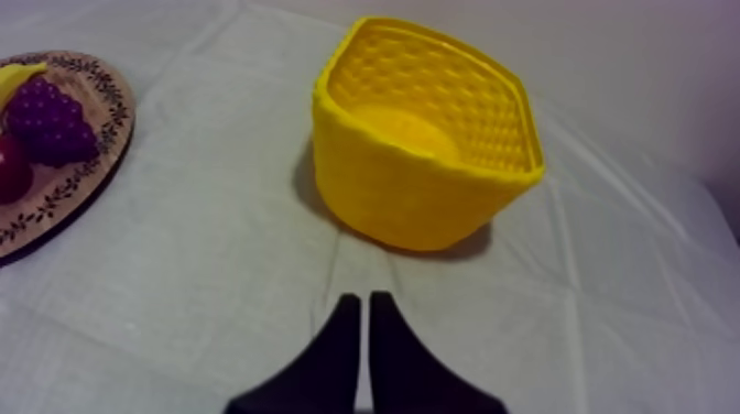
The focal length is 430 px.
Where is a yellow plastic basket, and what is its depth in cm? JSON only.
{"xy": [406, 177], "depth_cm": 27.5}
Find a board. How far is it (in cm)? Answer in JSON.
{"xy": [67, 186], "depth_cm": 26.9}
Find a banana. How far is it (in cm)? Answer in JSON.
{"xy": [24, 74], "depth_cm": 31.9}
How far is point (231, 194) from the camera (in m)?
0.329
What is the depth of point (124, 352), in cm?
22.0
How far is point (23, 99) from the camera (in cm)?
26.0
